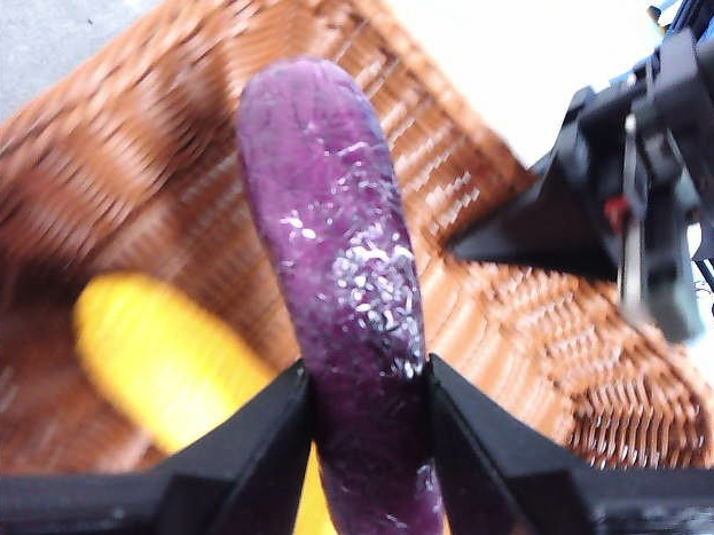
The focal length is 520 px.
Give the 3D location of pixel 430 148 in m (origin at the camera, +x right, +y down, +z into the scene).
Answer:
(0.034, -0.055, 0.240)

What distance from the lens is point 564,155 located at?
0.198m

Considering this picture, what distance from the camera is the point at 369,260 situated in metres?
0.107

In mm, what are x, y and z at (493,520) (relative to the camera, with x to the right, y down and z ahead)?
(22, 41, 84)

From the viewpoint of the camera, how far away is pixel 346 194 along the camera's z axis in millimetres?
104

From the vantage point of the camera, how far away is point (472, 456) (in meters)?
0.092

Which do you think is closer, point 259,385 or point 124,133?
point 124,133

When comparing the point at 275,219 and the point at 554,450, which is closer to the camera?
the point at 554,450

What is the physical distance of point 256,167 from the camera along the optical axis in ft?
0.349

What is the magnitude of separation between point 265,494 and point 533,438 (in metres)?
0.047

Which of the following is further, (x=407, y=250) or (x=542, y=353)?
(x=542, y=353)

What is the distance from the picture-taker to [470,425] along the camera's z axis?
0.093 meters

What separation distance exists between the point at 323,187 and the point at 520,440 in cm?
5.9

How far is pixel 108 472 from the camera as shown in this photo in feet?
0.738

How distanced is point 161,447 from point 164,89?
0.155m

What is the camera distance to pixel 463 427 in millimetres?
96

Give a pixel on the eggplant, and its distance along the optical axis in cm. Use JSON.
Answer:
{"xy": [339, 278], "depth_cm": 10.6}
